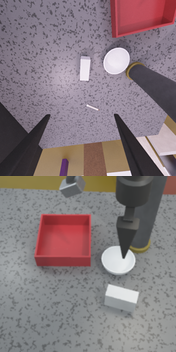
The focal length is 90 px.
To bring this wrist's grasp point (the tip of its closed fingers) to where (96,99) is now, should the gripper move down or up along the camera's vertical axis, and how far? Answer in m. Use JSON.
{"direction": "down", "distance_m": 0.030}

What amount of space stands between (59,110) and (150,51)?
1.919 feet

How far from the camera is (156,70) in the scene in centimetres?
43.8

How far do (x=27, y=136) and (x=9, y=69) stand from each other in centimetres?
45.8

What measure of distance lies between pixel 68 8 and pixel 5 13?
0.745ft

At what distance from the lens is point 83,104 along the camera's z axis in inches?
21.05

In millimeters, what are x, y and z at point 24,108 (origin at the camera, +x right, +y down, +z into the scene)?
(-397, 126, 534)

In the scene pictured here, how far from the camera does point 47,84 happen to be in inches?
17.94

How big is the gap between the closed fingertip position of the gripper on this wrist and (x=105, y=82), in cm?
35.1

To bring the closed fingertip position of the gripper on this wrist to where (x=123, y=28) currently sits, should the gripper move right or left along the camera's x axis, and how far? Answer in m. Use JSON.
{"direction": "right", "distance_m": 0.149}

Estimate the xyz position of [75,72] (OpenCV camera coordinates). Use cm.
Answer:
(-6.2, -7.6, 42.7)

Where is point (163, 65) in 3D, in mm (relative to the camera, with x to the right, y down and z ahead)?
(372, -112, 425)

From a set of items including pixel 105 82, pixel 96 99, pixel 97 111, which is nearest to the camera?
pixel 105 82

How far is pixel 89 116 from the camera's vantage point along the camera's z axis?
597mm

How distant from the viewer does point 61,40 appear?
35.4 cm

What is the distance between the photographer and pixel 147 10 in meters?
0.31

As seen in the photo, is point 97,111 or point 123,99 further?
point 97,111

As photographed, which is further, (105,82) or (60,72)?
(105,82)

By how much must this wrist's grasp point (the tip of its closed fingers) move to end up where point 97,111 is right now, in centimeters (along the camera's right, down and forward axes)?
(7.1, 11.4, 43.7)

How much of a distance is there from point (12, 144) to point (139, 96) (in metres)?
0.84

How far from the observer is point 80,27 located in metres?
0.33

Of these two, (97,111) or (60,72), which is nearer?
(60,72)

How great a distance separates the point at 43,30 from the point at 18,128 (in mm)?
640

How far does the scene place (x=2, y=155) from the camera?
1.539 feet

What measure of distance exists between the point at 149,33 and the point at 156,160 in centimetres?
159.1

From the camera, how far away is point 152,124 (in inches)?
26.32

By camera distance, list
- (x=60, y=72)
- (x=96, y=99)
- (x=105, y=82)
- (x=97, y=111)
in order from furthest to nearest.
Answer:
(x=97, y=111) > (x=96, y=99) > (x=105, y=82) > (x=60, y=72)
